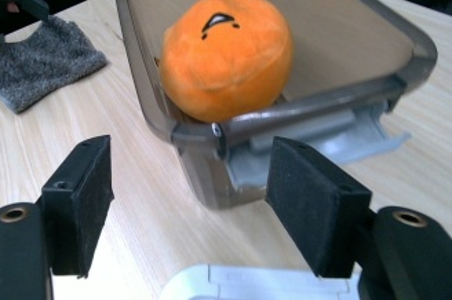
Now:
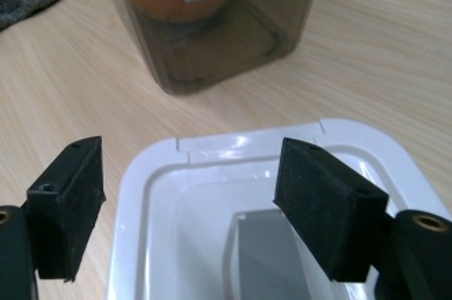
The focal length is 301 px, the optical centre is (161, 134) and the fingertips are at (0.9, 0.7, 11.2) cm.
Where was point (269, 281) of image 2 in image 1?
out of view
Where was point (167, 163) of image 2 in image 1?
[199, 293]
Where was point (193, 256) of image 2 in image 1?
out of view
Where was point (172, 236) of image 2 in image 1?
out of view
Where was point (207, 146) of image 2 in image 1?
[236, 280]
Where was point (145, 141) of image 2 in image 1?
[178, 254]
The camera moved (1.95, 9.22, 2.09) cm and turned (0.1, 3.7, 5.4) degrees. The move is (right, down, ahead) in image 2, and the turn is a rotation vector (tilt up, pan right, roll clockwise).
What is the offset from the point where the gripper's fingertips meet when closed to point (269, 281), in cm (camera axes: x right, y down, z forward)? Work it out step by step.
Same point in image 1: out of view, so can't triangulate
Depth by eye ≈ 13.8 cm
Right of the camera = (x − centre x) × depth / focal length = (269 − 161) × 13.8 / 301 = 5.0 cm
Down from the camera = (y − centre y) × depth / focal length = (281 − 134) × 13.8 / 301 = 6.7 cm
Offset = (right, down, depth) − fingertips = (5.0, 6.7, 13.8) − (0.9, 0.7, 11.2) = (4.1, 6.0, 2.6) cm
Is that point where the fingertips would close? no
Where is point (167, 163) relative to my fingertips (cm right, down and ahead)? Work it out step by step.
Same point in image 1: (199, 293)
Lens distortion: small
Without the rotation = (199, 293) rotated by (-0.1, -3.7, -5.4) degrees = (194, 289)
Parallax in y = 289 − 163 = 126 px
Pixels from centre = 289 − 134 = 155 px
Depth = (focal length × move down − pixels from centre × move ahead) / parallax = (301 × 9.22 − 155 × 2.09) / 126 = (2775.22 − 323.95) / 126 = 2451.27 / 126 = 19.5 cm
Right of the camera = (x − centre x) × depth / focal length = (167 − 161) × 19.5 / 301 = 0.4 cm
Down from the camera = (y − centre y) × depth / focal length = (163 − 134) × 19.5 / 301 = 1.9 cm
Offset = (right, down, depth) − fingertips = (0.4, 1.9, 19.5) − (0.9, 0.7, 11.2) = (-0.5, 1.2, 8.3) cm
Is that point where the fingertips would close? no
